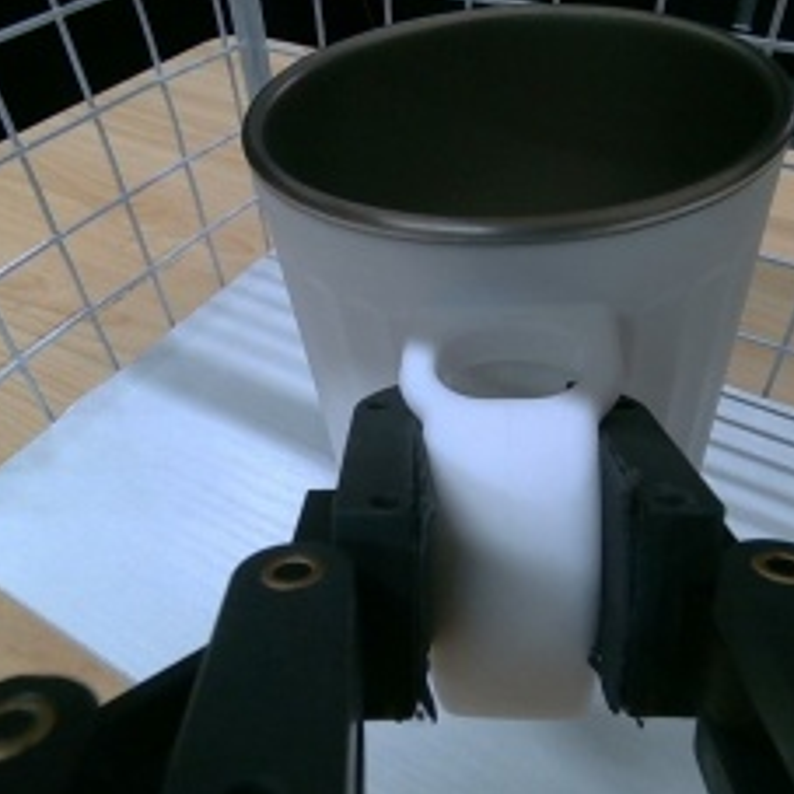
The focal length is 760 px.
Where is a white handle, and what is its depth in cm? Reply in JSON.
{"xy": [519, 519], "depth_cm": 8.0}
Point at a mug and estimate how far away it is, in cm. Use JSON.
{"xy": [512, 155], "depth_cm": 16.9}
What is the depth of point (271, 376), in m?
0.24
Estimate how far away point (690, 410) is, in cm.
12.1
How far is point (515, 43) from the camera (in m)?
0.16
